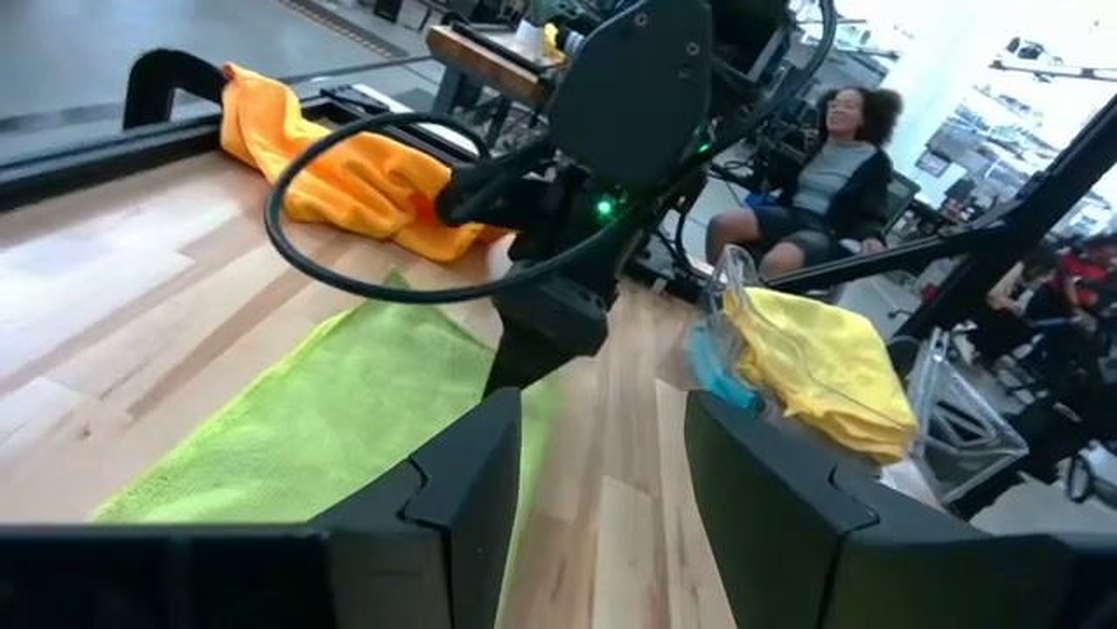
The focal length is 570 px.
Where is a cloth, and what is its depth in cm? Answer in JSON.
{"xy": [815, 360], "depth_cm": 46.6}
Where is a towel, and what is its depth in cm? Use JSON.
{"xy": [377, 381], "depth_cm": 32.7}
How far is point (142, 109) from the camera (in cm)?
45.9
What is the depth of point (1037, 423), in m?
0.703
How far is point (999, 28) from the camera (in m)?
4.021
